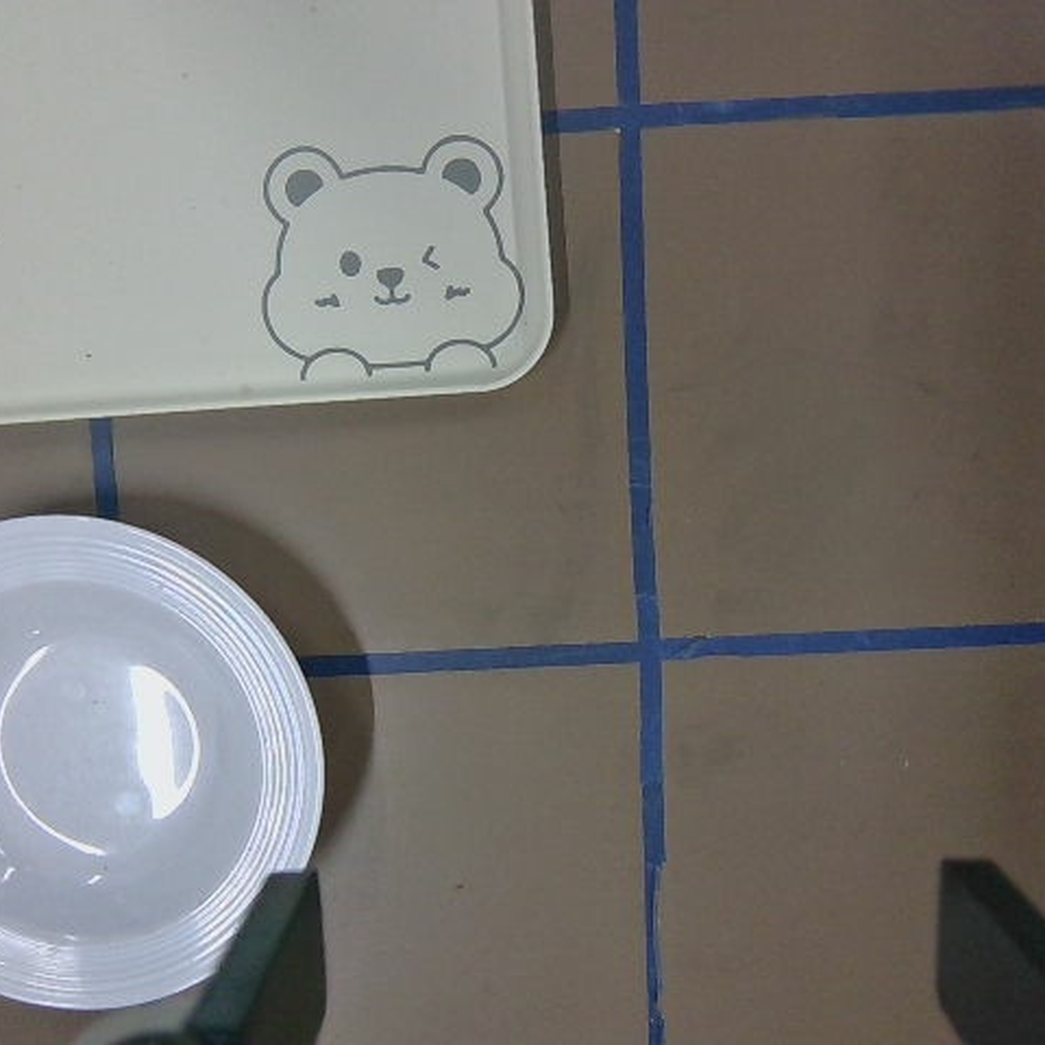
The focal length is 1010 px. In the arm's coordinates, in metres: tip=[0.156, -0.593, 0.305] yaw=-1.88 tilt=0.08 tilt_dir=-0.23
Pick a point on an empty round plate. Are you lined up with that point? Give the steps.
Empty round plate: pixel (64, 763)
Spot straight below the gripper: (581, 624)
Offset right in the image ≈ -0.243 m
Offset up in the image ≈ -0.061 m
Image right, in the arm's axes = (cos(yaw), sin(yaw)) = (cos(-1.88), sin(-1.88)) = (-0.304, -0.953)
Image up, in the arm's axes = (-sin(yaw), cos(yaw)) = (0.953, -0.304)
Move = offset right × image right + offset up × image up = -0.243 × (-0.304, -0.953) + (-0.061) × (0.953, -0.304) = (0.016, 0.250) m
New position = tip + move = (0.156, -0.593) + (0.016, 0.250) = (0.172, -0.343) m
Distance to move = √(0.016² + 0.250²) = 0.251 m
Lined up (within 0.02 m)? 0.251 ≥ 0.02, so no
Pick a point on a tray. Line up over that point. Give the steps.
Tray: pixel (175, 199)
Spot straight below the gripper: (581, 624)
Offset right in the image ≈ -0.177 m
Offset up in the image ≈ 0.194 m
Image right, in the arm's axes = (cos(yaw), sin(yaw)) = (cos(-1.88), sin(-1.88)) = (-0.304, -0.953)
Image up, in the arm's axes = (-sin(yaw), cos(yaw)) = (0.953, -0.304)
Move = offset right × image right + offset up × image up = -0.177 × (-0.304, -0.953) + 0.194 × (0.953, -0.304) = (0.239, 0.110) m
New position = tip + move = (0.156, -0.593) + (0.239, 0.110) = (0.395, -0.483) m
Distance to move = √(0.239² + 0.110²) = 0.263 m
Lined up already (within 0.02 m)? 0.263 ≥ 0.02, so no
